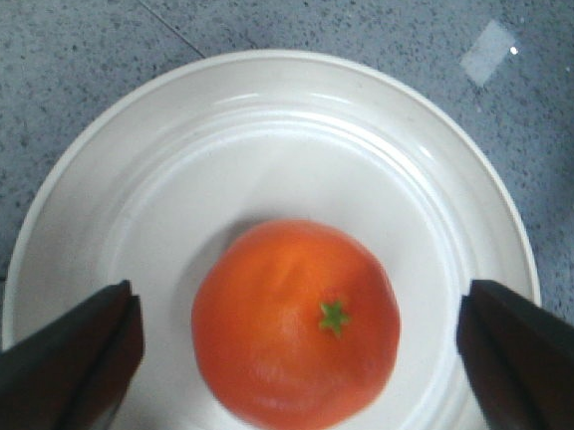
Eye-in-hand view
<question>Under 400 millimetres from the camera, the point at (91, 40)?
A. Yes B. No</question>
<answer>A. Yes</answer>
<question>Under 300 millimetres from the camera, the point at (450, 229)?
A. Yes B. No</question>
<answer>A. Yes</answer>
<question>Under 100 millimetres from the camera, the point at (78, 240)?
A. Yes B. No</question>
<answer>B. No</answer>
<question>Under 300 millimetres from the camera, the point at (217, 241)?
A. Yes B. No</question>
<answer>A. Yes</answer>
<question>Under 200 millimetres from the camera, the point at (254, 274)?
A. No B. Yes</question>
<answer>B. Yes</answer>
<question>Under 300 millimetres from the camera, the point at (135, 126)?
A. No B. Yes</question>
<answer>B. Yes</answer>
